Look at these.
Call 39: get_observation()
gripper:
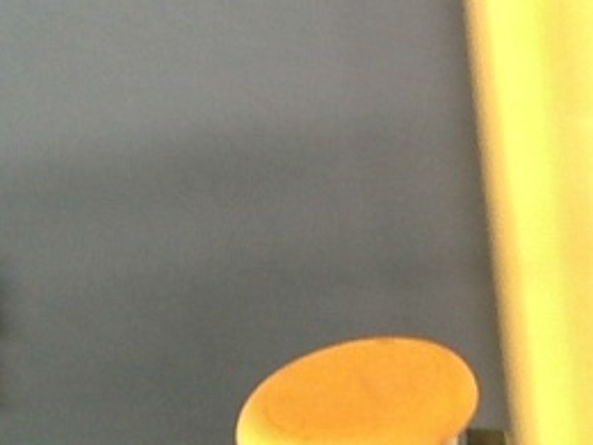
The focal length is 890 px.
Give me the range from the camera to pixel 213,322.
about 0.401 meters
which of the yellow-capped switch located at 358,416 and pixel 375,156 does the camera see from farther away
pixel 375,156
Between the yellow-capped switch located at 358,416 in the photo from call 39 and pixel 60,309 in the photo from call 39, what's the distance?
about 0.295 meters
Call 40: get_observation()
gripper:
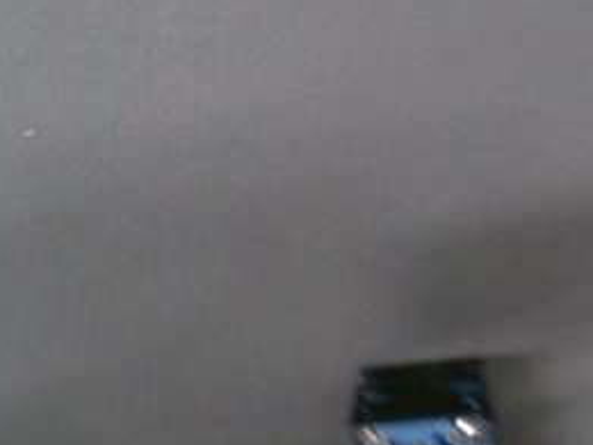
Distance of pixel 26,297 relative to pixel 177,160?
about 0.058 meters
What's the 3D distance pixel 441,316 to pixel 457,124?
about 0.051 meters
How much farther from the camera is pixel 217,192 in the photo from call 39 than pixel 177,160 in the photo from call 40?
0.154 meters
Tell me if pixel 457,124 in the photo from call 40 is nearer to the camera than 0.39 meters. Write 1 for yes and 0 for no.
1
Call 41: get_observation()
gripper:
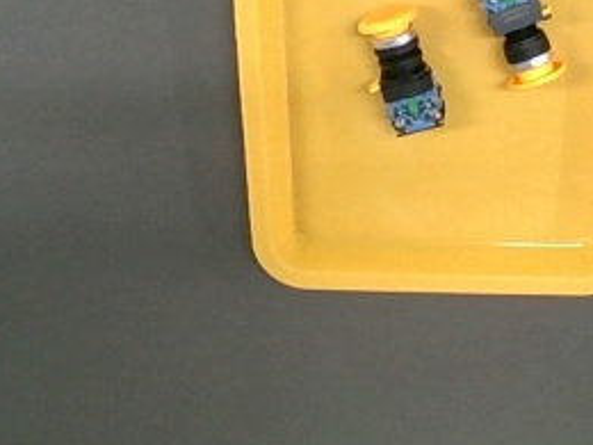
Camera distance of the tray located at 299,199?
about 0.634 meters
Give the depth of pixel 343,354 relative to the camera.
about 0.689 meters
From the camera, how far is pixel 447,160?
about 0.605 meters
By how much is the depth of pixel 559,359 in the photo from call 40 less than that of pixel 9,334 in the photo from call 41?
0.502 meters
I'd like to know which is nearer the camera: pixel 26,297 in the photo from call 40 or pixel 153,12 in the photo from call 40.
pixel 153,12 in the photo from call 40
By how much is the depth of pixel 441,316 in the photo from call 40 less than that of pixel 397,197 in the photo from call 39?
0.134 meters
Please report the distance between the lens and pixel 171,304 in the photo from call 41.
about 0.693 meters
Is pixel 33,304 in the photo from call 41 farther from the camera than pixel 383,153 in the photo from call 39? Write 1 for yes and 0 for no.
1
